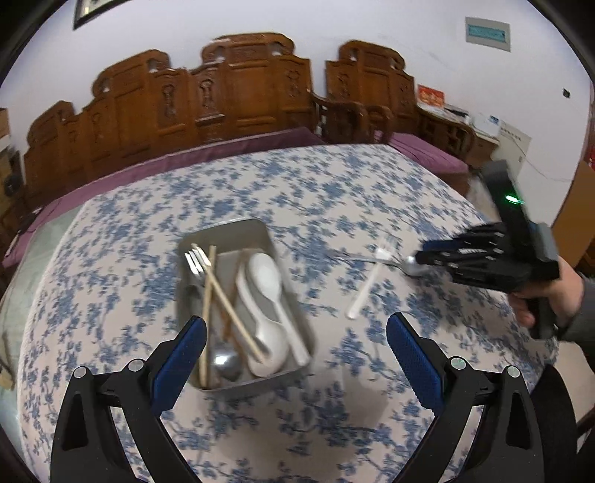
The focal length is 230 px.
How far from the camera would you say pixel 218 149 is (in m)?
0.99

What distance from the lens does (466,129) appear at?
91.8cm

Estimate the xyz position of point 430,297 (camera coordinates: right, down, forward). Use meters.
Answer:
(0.185, 0.062, 0.276)

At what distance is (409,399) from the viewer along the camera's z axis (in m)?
0.18

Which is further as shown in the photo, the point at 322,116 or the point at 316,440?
the point at 322,116

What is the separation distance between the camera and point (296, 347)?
0.742 ft

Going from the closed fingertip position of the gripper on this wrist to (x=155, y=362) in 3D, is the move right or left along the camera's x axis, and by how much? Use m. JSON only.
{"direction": "left", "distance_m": 0.053}

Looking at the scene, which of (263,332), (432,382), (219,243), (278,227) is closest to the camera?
(432,382)

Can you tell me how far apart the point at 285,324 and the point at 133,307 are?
0.715 ft

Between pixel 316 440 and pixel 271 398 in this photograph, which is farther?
pixel 271 398

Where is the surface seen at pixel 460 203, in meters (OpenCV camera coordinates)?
(0.415, -0.126, 0.465)

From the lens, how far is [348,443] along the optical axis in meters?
0.16

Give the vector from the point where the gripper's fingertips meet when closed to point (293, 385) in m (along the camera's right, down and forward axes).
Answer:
(-0.004, 0.098, 0.071)

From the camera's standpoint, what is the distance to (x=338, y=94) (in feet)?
3.76

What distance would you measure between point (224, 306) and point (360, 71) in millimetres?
1541

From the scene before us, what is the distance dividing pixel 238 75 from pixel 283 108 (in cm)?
33.0

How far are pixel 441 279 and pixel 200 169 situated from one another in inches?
24.31

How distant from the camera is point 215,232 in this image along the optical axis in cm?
30.1

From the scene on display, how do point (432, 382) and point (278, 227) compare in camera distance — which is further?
point (278, 227)

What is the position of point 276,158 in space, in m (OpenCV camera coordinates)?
(-0.059, -0.262, 0.597)

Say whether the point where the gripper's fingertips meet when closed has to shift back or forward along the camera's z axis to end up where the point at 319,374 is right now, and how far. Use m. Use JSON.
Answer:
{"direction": "forward", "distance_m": 0.081}

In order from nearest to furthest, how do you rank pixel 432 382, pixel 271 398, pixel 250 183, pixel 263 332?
pixel 432 382 < pixel 271 398 < pixel 263 332 < pixel 250 183

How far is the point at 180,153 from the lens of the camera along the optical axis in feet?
3.28

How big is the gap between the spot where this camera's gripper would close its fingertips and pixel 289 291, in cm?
14.5

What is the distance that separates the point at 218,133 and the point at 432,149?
1.22 m

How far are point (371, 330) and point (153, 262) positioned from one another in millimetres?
335

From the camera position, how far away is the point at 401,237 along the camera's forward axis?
1.196 ft
